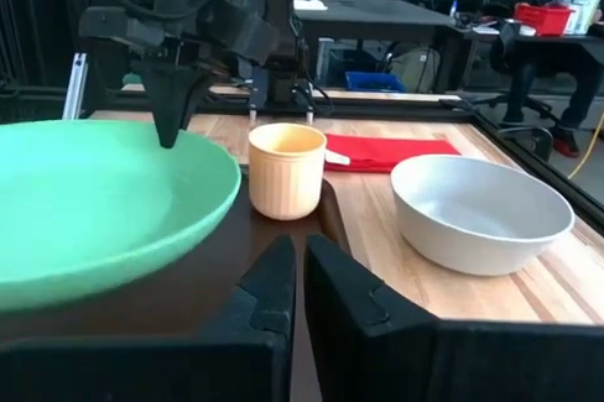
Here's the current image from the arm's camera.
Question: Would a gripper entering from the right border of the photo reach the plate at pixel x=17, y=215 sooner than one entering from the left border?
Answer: no

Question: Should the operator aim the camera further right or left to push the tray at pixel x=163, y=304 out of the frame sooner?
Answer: right

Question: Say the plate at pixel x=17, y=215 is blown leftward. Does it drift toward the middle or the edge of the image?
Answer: the edge

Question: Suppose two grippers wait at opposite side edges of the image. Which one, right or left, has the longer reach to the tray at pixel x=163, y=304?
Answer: right

